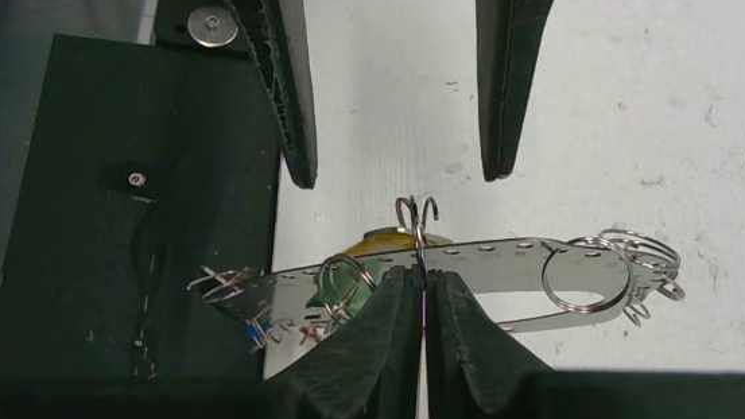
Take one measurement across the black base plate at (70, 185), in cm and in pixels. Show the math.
Real size ≈ 13.2 cm
Opposite edges: (18, 206), (273, 231)
Size in pixels = √((273 − 18)² + (231 − 206)²) = 256 px
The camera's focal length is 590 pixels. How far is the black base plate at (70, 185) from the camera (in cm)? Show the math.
Distance from the camera = focal length × real size / size in pixels = 590 × 13.2 / 256 = 30.4 cm
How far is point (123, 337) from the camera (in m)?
0.300
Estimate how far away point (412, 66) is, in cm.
39.7
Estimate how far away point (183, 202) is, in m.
0.327
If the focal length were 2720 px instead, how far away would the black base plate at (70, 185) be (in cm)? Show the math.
Distance from the camera = focal length × real size / size in pixels = 2720 × 13.2 / 256 = 140.2 cm
